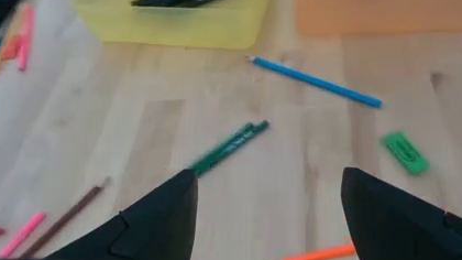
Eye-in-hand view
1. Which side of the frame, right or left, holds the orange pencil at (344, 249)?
Right.
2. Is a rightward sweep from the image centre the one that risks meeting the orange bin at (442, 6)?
Yes.
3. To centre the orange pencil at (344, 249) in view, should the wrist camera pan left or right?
Right.
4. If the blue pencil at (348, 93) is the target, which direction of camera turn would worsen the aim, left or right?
Left.
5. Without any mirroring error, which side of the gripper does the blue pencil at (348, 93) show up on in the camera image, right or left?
Right.
